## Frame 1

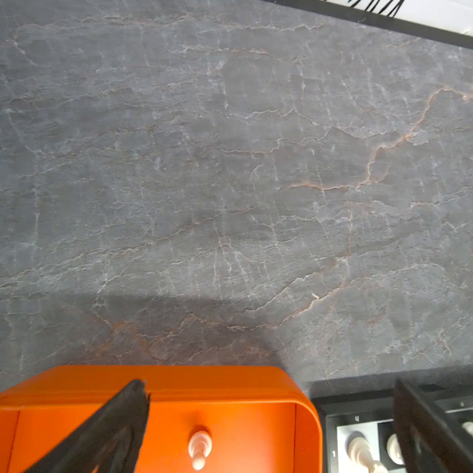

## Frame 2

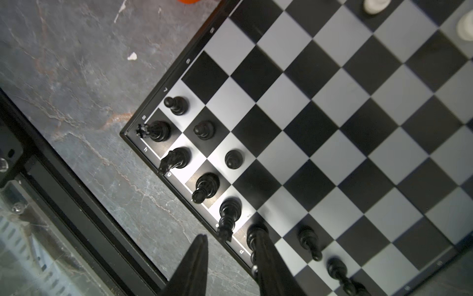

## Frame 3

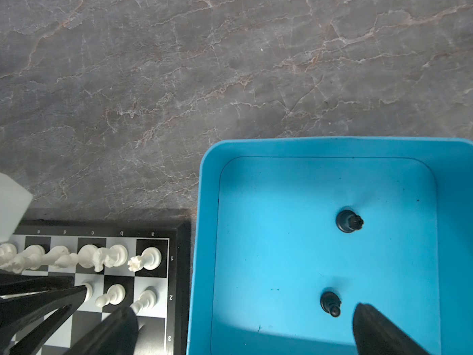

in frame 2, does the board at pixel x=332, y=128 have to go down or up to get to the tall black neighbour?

down

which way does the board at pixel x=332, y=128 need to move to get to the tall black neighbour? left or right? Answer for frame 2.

left

